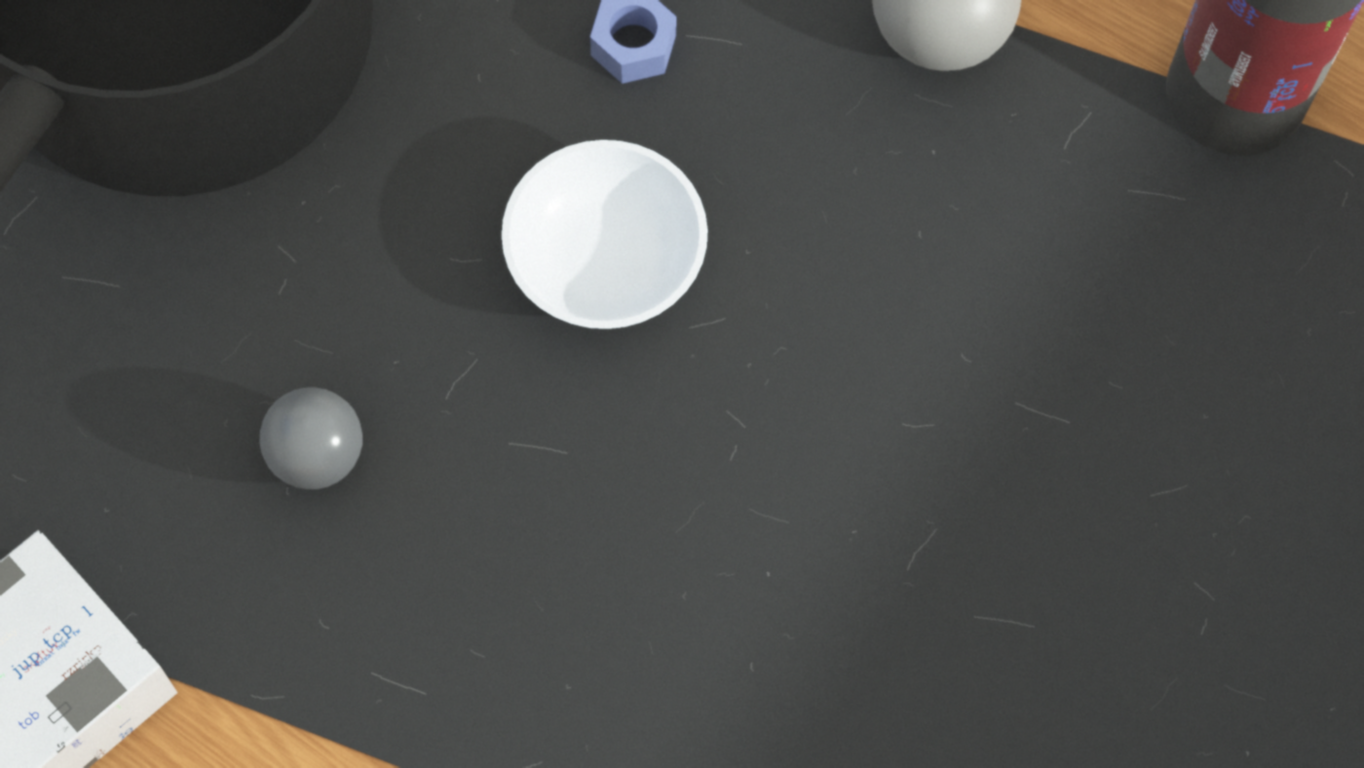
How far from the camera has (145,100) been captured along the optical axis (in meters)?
1.026

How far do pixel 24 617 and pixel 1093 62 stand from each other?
0.493 m

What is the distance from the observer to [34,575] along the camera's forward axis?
101.2 cm

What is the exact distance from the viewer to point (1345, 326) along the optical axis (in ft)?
3.604

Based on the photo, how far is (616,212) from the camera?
110.8cm

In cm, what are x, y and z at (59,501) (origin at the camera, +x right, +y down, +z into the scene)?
(-24.6, 4.6, 106.6)

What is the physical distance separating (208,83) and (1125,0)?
0.394 metres

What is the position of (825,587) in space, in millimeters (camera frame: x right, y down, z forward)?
(56, 80, 1057)

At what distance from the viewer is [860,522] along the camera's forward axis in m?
1.066

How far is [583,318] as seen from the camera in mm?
1077

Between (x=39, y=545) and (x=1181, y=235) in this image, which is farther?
(x=1181, y=235)

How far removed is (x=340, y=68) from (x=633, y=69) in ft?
0.399

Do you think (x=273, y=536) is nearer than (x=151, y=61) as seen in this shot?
Yes

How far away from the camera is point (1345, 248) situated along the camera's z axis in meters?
1.111

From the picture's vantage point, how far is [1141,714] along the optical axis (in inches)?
40.95

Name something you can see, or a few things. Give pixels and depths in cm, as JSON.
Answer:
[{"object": "ball", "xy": [311, 438], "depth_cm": 103.5}]

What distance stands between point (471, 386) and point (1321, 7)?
362 millimetres
